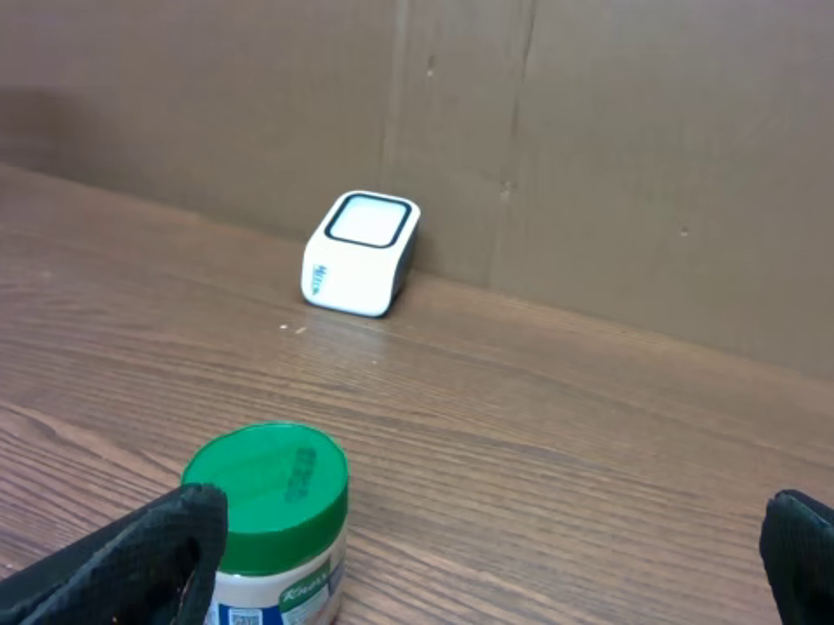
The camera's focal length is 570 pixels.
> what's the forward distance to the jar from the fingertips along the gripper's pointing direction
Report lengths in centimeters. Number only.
12
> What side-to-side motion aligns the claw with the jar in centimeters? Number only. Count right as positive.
-9
